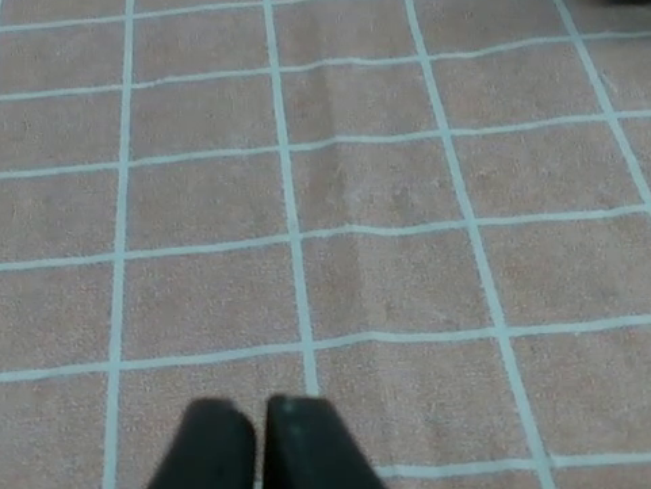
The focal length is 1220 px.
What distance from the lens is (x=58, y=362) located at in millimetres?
299

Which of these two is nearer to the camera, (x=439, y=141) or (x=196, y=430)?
(x=196, y=430)

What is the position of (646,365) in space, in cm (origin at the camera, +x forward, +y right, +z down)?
(29.4, 7.4, 2.8)

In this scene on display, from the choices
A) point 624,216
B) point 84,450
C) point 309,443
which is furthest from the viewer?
point 624,216

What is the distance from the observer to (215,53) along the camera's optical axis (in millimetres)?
394

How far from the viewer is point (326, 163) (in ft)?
1.154

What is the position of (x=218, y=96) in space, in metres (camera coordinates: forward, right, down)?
(0.377, -0.033, -0.046)

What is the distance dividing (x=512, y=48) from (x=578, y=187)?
0.068 m

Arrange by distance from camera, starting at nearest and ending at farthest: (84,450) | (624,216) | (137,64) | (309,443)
(309,443)
(84,450)
(624,216)
(137,64)

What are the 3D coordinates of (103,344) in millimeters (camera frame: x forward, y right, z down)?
(303, -55, 25)

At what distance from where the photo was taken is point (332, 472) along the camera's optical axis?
0.326 feet

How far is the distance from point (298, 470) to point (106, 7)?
34.2 centimetres

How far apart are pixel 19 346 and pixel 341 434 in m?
0.215

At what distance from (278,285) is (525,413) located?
0.071m

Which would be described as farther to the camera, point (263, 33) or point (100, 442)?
point (263, 33)

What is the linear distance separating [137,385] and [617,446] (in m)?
0.111

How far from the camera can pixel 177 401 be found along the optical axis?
0.951 ft

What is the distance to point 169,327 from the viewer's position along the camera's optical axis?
30.7cm

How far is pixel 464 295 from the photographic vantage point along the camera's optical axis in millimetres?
312

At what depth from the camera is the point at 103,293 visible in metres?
0.317

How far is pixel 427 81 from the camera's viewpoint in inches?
14.90

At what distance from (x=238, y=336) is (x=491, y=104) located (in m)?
0.116
